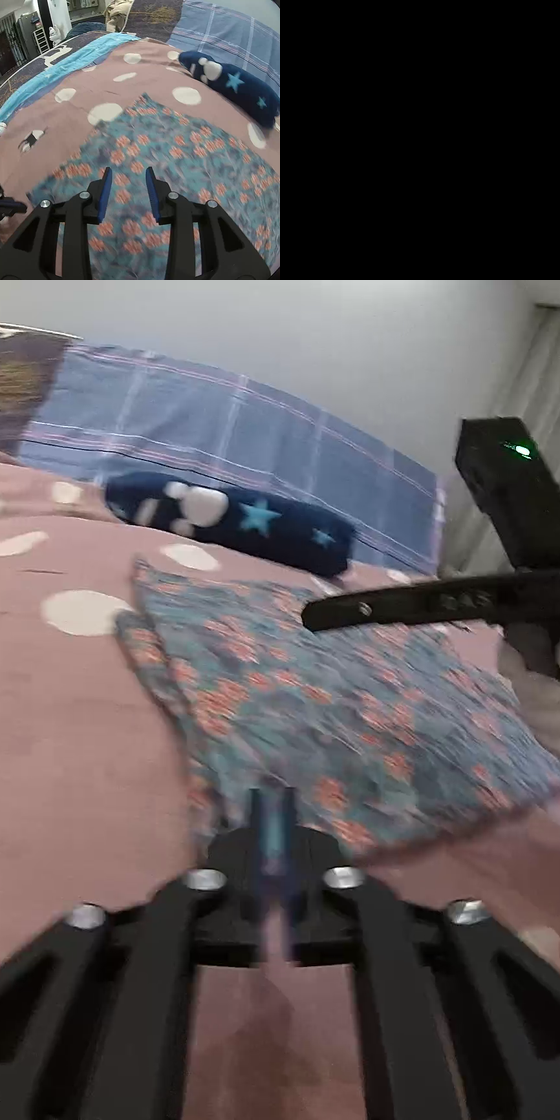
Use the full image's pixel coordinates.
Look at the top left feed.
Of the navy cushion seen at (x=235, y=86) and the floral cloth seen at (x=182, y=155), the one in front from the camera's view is the floral cloth.
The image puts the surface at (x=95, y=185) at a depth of 8.7 centimeters.
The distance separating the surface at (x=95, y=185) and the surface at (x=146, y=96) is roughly 22.6 centimeters.
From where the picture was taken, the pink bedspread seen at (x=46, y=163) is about 19.1 centimeters away.
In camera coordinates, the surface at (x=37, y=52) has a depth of 239.5 centimeters.
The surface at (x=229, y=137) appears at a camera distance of 20.1 centimeters.
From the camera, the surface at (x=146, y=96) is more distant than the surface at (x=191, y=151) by 7.8 centimeters.
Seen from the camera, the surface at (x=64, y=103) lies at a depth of 30.7 centimeters.
